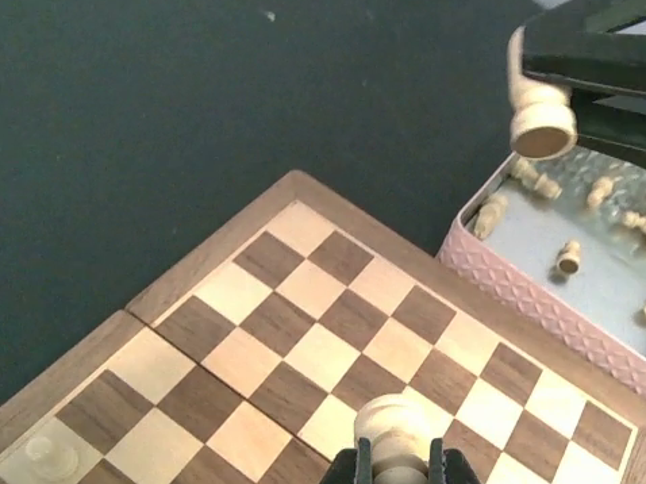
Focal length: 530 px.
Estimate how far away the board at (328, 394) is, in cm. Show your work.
True size ≈ 32.4 cm
Edges: (20, 394), (631, 394)
Size in pixels = 631 - 20 = 611 px
Depth = focal length · true size / size in pixels = 530 · 32.4 / 611 = 28.1 cm
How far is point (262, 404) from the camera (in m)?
0.263
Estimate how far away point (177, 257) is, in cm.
32.3
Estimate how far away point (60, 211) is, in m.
0.321
